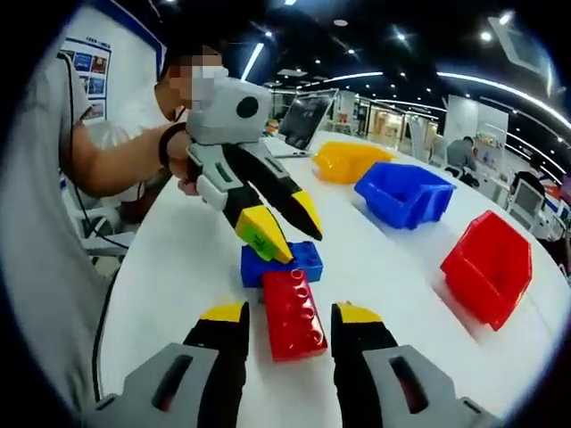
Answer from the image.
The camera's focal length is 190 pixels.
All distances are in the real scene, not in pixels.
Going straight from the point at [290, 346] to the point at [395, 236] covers 22.3 centimeters.
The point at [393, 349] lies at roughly 4.9 centimeters from the camera.
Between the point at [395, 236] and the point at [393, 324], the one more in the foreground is the point at [393, 324].
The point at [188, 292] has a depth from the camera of 15.0 centimeters.
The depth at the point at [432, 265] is 19.2 centimeters.
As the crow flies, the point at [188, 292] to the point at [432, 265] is 28.9 centimeters.
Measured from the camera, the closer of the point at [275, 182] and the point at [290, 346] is the point at [290, 346].
